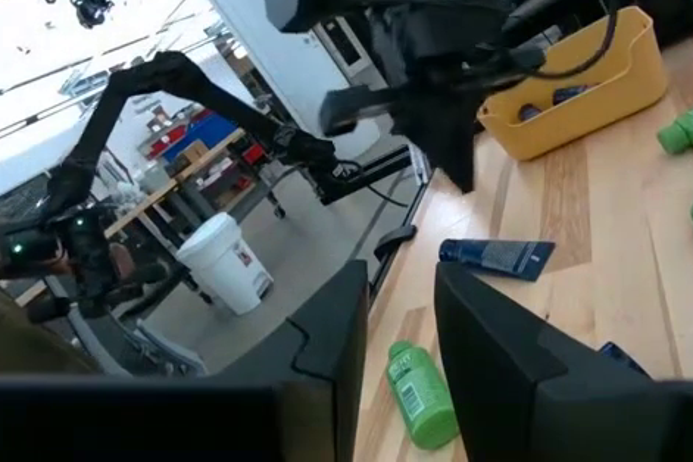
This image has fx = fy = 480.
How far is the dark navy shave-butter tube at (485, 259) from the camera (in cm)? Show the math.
Real size: about 9.9 cm
Endpoints: (440, 258), (546, 261)
Size in pixels = sqrt((546 - 440)^2 + (261 - 258)^2) = 106 px
Depth = focal length * real size / size in pixels = 480 * 9.9 / 106 = 44.8 cm
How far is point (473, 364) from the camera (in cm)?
8.0
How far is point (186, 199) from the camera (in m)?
3.458
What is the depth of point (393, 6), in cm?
34.7
